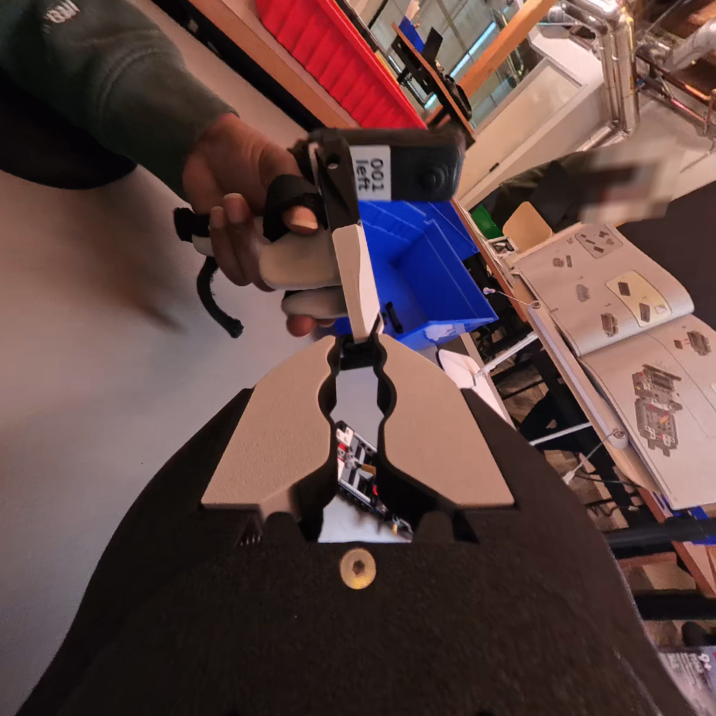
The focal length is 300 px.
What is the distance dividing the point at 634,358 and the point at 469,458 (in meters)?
0.41

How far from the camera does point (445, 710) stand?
0.120 ft

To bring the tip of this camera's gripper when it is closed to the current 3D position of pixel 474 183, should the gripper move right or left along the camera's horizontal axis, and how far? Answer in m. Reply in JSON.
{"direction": "right", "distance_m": 1.884}

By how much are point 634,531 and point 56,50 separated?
83.6 centimetres

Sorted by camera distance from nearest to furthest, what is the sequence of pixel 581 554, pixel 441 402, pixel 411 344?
pixel 581 554 → pixel 441 402 → pixel 411 344

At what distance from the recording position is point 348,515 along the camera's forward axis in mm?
233

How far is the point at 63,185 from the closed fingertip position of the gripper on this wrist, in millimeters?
238

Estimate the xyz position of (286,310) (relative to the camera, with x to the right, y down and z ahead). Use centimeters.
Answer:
(-4.6, -3.1, 19.1)

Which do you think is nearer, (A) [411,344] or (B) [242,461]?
(B) [242,461]

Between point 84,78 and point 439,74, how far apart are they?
3.60 m

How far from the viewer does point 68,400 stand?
0.15m

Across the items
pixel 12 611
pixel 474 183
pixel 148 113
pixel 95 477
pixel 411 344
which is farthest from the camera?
pixel 474 183

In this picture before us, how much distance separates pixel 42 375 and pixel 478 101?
666.1cm

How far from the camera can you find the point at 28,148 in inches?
7.47

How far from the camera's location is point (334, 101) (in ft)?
2.12

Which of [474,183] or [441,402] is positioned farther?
[474,183]

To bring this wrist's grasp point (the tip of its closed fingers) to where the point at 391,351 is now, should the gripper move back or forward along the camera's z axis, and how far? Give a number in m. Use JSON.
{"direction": "back", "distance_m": 0.031}

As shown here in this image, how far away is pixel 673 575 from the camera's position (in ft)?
6.39

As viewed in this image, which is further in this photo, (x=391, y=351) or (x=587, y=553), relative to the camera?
(x=391, y=351)

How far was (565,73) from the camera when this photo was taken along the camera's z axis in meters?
4.12

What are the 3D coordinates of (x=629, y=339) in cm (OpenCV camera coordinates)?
(33.7, -2.2, 37.2)

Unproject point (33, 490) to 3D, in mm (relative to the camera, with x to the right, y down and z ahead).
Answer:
(-141, 58, 130)

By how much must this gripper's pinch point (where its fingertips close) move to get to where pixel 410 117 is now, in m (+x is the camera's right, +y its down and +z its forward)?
(0.124, -0.558, 0.562)

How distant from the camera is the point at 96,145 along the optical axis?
0.751 feet

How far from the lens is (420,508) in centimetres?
6.8

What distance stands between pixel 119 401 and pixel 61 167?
0.17 meters

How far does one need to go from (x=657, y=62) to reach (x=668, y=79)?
47.5cm
